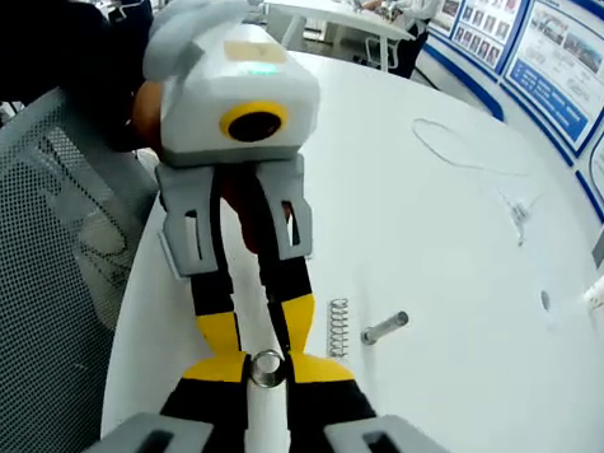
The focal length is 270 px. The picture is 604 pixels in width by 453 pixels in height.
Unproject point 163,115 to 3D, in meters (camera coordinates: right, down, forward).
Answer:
(-0.062, -0.051, 0.102)

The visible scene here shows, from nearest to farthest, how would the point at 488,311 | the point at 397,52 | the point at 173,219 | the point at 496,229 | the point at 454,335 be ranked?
the point at 173,219 < the point at 454,335 < the point at 488,311 < the point at 496,229 < the point at 397,52

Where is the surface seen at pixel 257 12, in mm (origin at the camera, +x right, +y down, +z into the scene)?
(-408, -2403, 2263)

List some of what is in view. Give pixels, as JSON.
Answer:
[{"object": "spring", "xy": [265, 367]}]

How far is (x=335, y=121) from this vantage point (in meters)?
0.427

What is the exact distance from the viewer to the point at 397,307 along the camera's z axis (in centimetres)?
25.1

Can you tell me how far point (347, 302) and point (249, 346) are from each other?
9.8cm

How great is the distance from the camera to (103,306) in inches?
7.66

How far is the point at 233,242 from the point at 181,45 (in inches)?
7.70

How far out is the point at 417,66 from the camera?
328.6 cm

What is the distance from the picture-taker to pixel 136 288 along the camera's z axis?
0.672ft

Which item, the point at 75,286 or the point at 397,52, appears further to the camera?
the point at 397,52

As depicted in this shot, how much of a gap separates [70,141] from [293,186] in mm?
208

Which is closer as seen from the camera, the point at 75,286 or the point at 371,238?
the point at 75,286

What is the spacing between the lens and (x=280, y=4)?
1498 mm

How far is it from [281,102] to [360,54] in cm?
276.0

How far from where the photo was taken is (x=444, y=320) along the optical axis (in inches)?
9.92

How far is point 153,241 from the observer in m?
0.236
